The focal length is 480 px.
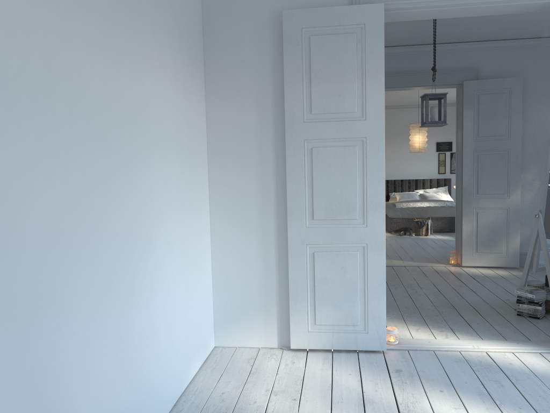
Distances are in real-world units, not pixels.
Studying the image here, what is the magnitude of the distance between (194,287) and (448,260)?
15.2 feet

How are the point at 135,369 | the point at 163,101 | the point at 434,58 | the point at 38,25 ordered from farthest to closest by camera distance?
the point at 434,58 > the point at 163,101 > the point at 135,369 > the point at 38,25

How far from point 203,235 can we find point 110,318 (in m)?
1.40

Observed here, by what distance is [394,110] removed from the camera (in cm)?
1151

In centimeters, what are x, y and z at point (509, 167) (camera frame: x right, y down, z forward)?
(290, -59, 587)

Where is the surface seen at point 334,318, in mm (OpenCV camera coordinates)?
(414, 717, 3322)

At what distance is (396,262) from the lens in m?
6.57

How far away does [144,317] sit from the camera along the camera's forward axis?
2.26 meters

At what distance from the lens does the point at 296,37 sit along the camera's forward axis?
3186mm

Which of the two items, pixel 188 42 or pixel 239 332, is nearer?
pixel 188 42

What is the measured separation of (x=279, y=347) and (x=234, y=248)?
79cm

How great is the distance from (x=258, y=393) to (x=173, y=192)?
125 centimetres

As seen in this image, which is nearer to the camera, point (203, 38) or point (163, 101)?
point (163, 101)

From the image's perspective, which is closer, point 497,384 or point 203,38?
point 497,384

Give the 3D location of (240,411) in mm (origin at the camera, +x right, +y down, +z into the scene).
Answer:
(-185, 1046, 2547)

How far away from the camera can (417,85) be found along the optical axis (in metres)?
6.06

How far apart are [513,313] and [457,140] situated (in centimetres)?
283

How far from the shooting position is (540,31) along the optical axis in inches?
216

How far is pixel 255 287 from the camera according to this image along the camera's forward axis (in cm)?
345

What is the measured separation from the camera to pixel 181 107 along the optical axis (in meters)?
2.85

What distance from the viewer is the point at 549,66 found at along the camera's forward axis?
19.2 feet

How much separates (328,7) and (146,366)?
246 centimetres

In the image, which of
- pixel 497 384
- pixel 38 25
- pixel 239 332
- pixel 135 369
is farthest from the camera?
pixel 239 332
